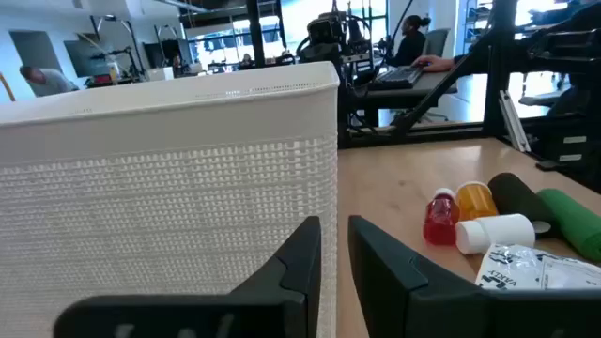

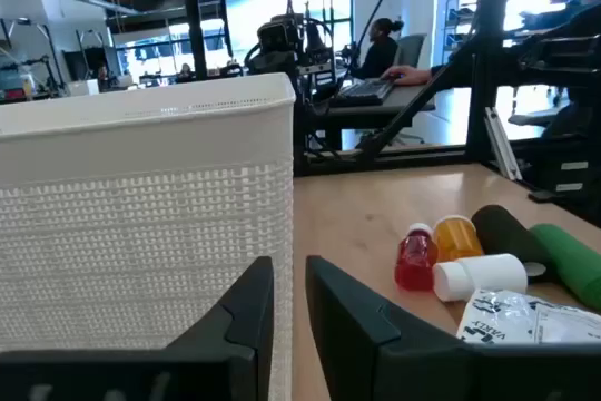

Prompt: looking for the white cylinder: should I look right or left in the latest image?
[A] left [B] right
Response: [B]

